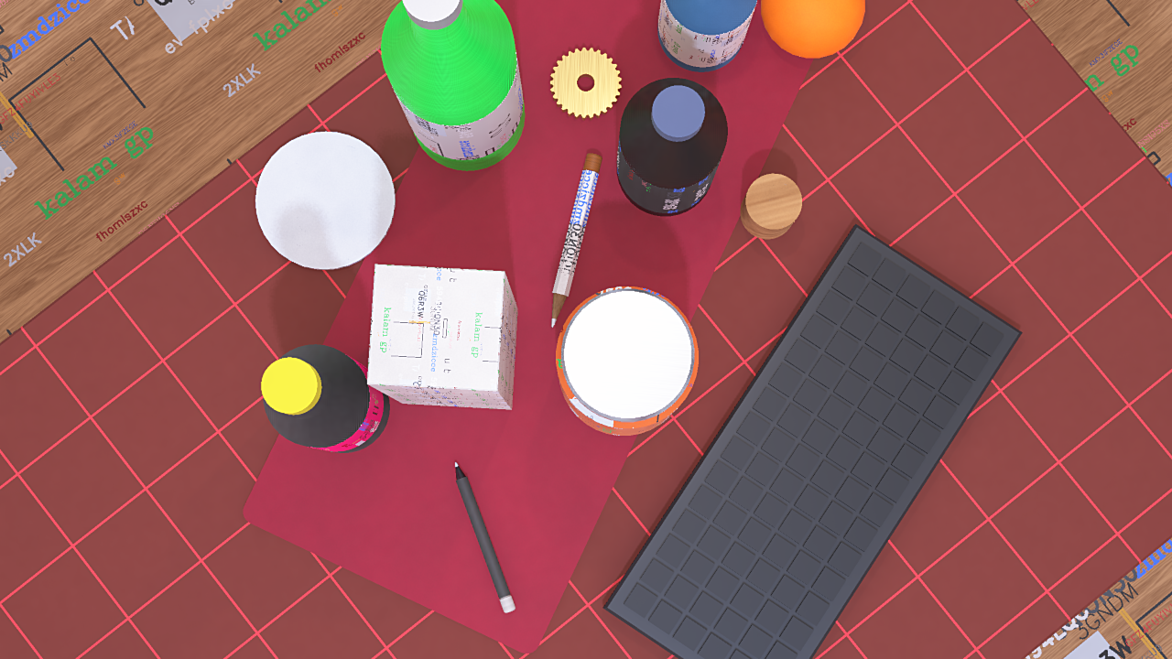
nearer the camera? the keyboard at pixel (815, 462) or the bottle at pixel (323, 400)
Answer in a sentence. The closer one is the bottle.
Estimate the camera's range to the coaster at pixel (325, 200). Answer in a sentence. The camera is 1.25 meters from the coaster at pixel (325, 200).
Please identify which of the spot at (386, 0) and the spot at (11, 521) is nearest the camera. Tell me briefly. Should be the spot at (11, 521).
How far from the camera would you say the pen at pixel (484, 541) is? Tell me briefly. Roughly 1.22 meters.
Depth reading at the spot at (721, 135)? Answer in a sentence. Its depth is about 1.12 meters.
